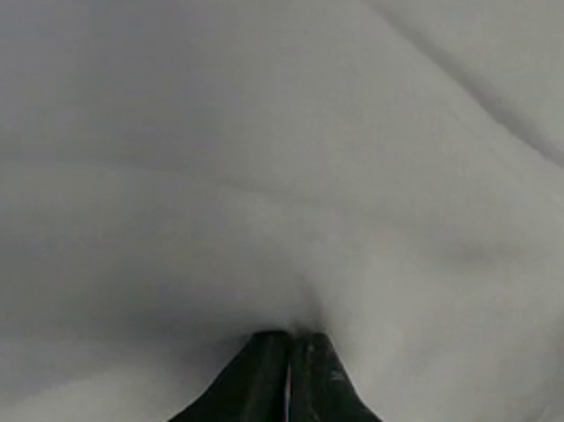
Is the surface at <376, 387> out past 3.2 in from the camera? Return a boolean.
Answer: true
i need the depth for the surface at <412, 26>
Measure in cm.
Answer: It's roughly 12.1 cm from the lens.
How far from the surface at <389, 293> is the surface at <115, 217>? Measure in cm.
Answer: That's roughly 5.1 cm.
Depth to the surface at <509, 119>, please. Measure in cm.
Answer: Maybe 13.3 cm.
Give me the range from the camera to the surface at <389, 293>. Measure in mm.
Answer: 147 mm or so.
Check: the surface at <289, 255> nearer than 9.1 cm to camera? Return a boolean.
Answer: false
